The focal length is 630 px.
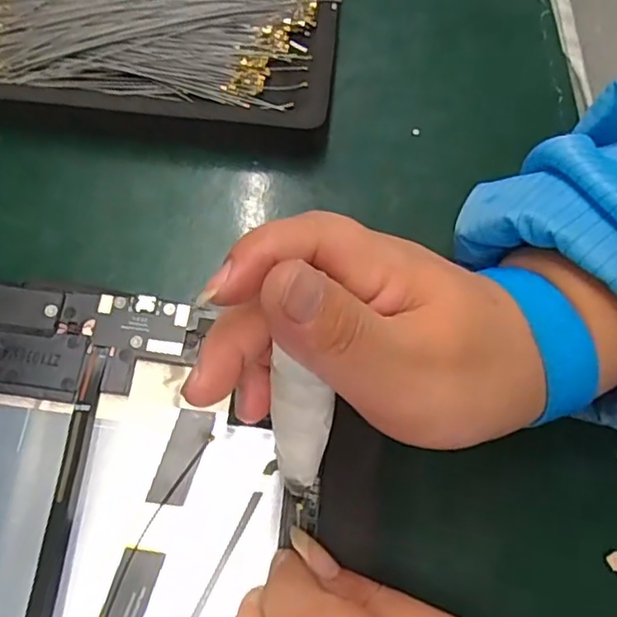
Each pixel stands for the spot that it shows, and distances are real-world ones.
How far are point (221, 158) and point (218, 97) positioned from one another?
0.096 ft

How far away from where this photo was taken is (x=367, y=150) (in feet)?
1.022

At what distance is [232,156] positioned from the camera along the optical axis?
305 millimetres

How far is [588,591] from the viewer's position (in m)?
0.247

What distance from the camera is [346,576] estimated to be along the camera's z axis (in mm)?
206

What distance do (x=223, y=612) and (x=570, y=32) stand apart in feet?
1.098

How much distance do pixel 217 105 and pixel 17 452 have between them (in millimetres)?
175

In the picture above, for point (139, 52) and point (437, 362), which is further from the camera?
point (139, 52)

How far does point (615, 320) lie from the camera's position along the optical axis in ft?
0.669

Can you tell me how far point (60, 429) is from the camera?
228 millimetres

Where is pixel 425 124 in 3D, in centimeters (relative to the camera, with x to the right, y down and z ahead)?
(6.0, -9.5, 32.1)

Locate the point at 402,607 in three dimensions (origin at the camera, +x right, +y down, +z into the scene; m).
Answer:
(0.027, 0.089, 0.200)

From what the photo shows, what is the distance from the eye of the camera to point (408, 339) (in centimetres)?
17.2

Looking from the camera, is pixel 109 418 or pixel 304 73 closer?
pixel 109 418

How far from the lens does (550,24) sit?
1.153 ft

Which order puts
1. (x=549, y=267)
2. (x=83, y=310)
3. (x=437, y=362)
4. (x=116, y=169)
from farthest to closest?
(x=116, y=169) → (x=83, y=310) → (x=549, y=267) → (x=437, y=362)

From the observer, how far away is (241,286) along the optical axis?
0.560 ft

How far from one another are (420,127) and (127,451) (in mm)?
211

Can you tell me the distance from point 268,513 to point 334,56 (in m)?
0.229

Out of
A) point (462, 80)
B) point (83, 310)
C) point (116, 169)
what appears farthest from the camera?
point (462, 80)

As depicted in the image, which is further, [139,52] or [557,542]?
[139,52]

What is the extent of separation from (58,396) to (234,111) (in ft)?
0.497

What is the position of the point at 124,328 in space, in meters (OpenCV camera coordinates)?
(-0.072, 0.008, 0.240)
